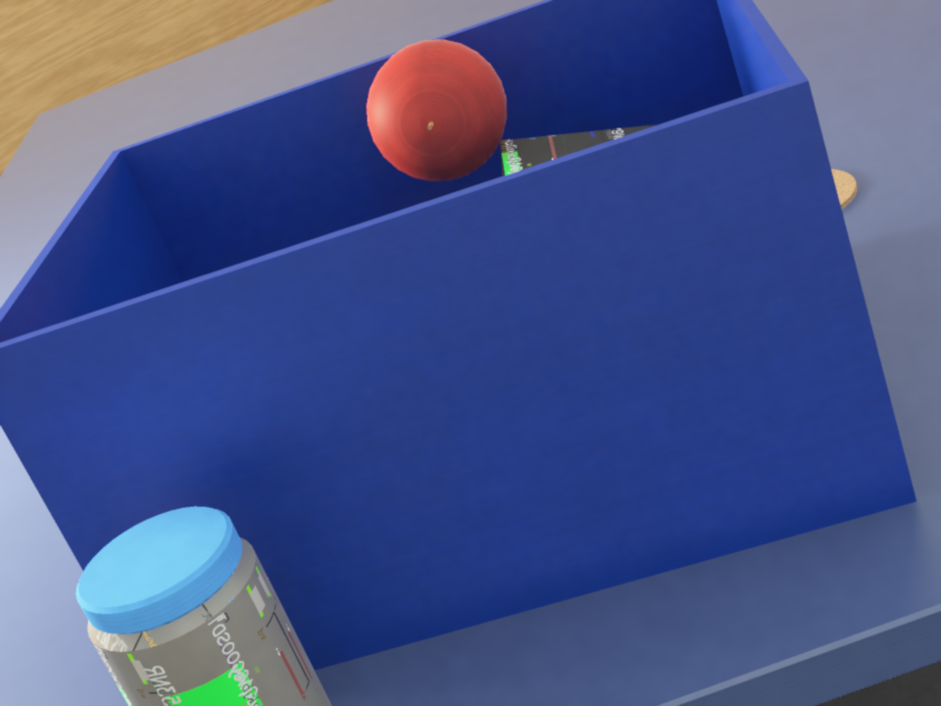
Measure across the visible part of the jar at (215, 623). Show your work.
Actual span ~ 7.7 cm
Edges: (112, 676), (275, 594)
Apparent span = sqrt((275 - 112)**2 + (676 - 594)**2) = 182 px
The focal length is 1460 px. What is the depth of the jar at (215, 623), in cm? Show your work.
Depth = focal length * actual span / apparent span = 1460 * 7.7 / 182 = 61.8 cm
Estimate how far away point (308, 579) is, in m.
0.730
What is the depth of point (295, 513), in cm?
71.3
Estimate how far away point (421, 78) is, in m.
0.827
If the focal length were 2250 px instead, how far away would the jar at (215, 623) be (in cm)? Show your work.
Depth = focal length * actual span / apparent span = 2250 * 7.7 / 182 = 95.2 cm
